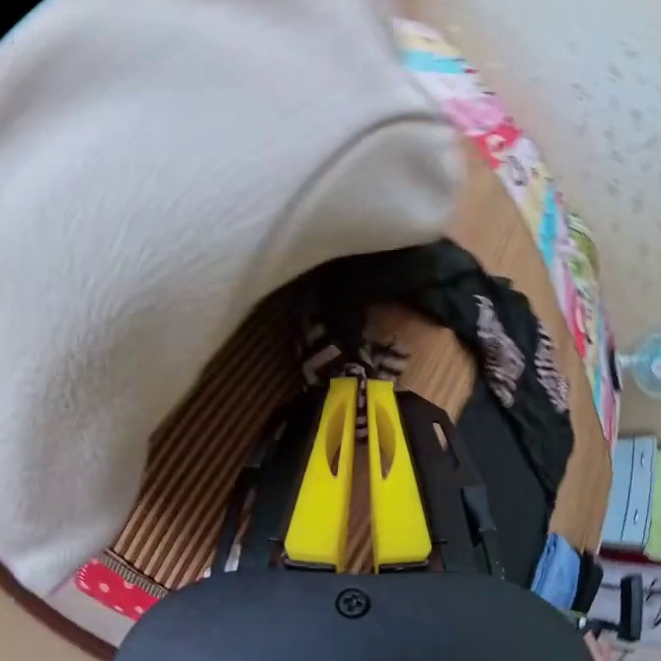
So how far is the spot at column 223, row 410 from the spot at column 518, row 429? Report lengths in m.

They're about 0.408 m apart.

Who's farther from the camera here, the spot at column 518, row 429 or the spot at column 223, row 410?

The spot at column 518, row 429 is farther.

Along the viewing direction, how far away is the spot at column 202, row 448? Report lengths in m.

0.182 m from the camera.

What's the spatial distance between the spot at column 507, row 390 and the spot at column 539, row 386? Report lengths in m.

My estimate is 0.108 m.

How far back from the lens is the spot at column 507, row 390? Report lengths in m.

Looks like 0.337 m.

